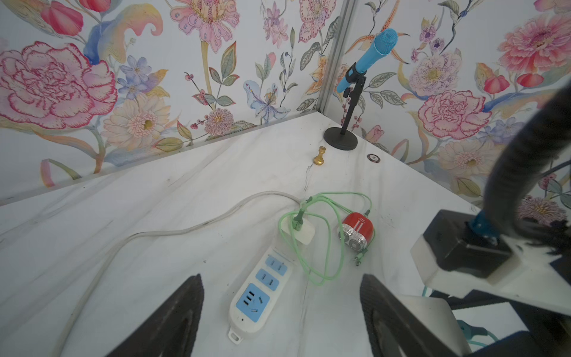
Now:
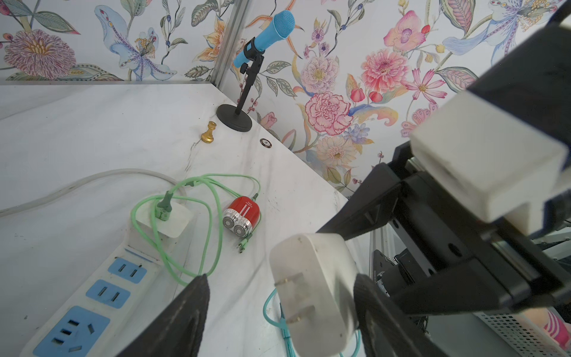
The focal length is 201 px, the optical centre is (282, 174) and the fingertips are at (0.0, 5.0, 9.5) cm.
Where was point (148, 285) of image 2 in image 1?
[289, 278]
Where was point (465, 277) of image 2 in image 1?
out of view
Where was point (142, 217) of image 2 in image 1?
[284, 227]
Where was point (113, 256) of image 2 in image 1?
[267, 254]
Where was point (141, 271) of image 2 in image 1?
[284, 267]
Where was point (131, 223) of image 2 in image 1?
[278, 231]
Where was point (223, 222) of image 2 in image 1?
[339, 235]
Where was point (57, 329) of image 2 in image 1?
[244, 295]
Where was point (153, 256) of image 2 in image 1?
[291, 257]
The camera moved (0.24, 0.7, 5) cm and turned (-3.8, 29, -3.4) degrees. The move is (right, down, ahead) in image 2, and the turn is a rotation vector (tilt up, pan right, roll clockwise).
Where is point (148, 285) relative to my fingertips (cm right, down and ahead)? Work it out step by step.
Same point in image 1: (289, 278)
Lens distortion: small
With the camera's turn undone = (289, 278) rotated by (3.8, -29, 3.4) degrees = (174, 270)
Disparity in x = 174 − 148 = 26 px
Pixels from centre = 174 − 282 = -108 px
Depth = (focal length × move right − pixels from centre × move ahead) / disparity = (201 × 0.24 − (-108) × 5) / 26 = (48.24 − (-540)) / 26 = 588.24 / 26 = 22.6 cm
Right of the camera ≈ -15.2 cm
Down from the camera ≈ 11.7 cm
From the fingertips = (right, down, depth) − fingertips = (-15.2, 11.7, 22.6) − (0.0, 5.0, 9.5) = (-15.2, 6.7, 13.1) cm
Would the fingertips close on that exact spot? no
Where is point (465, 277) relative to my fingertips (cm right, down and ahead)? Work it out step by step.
Same point in image 1: out of view, so can't triangulate
Depth ≈ 9.4 cm
Right of the camera ≈ 8.6 cm
Down from the camera ≈ 4.5 cm
From the fingertips = (right, down, depth) − fingertips = (8.6, 4.5, 9.4) − (0.0, 5.0, 9.5) = (8.6, -0.5, -0.1) cm
Would the fingertips close on that exact spot? no
